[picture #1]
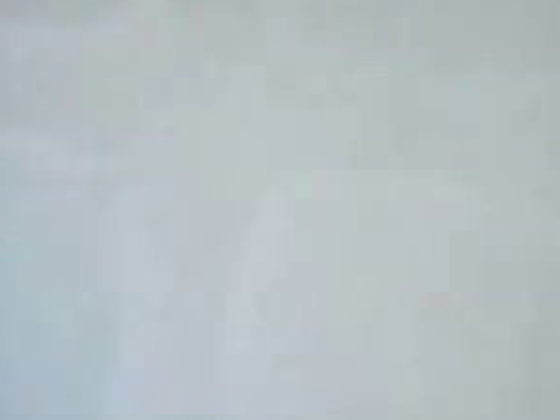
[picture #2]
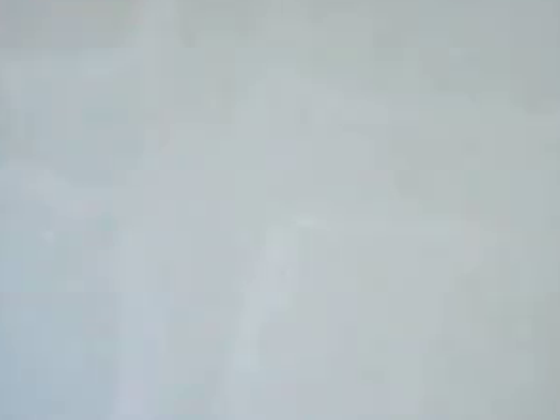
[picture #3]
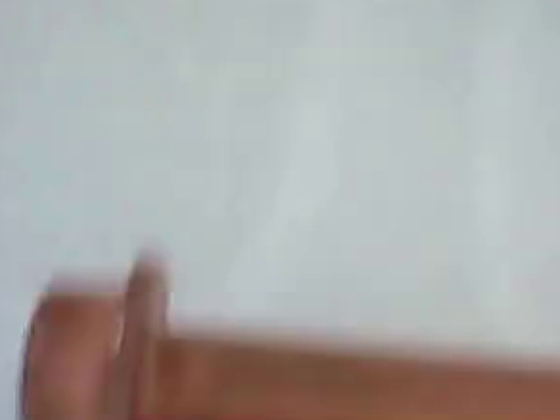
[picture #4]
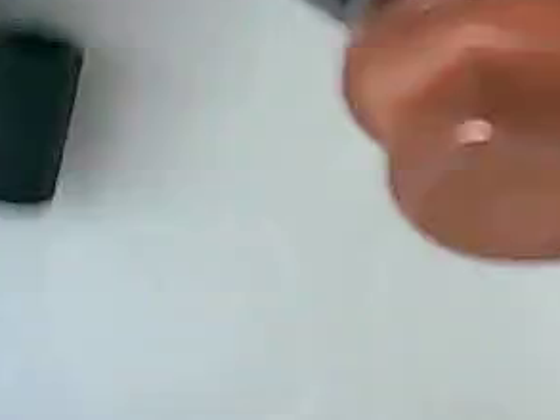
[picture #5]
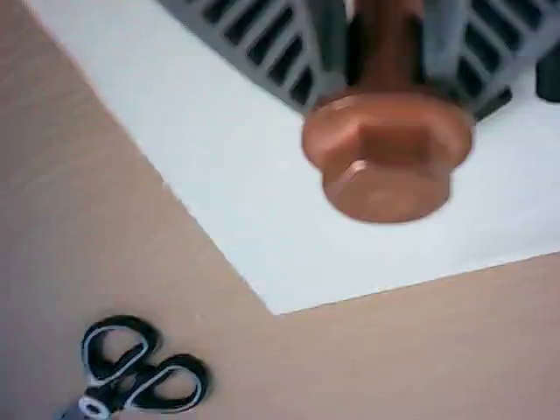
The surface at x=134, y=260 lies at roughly 266mm from the camera.
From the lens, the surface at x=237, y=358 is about 272mm away.
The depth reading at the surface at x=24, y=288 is 266mm.
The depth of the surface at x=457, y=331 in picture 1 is 276mm.
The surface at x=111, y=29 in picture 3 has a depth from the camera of 154mm.
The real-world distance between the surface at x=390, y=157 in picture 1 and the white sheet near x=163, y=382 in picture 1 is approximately 102mm.
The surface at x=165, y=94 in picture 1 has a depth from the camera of 282mm.
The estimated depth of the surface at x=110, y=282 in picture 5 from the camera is 269mm.
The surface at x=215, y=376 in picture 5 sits 272mm from the camera.
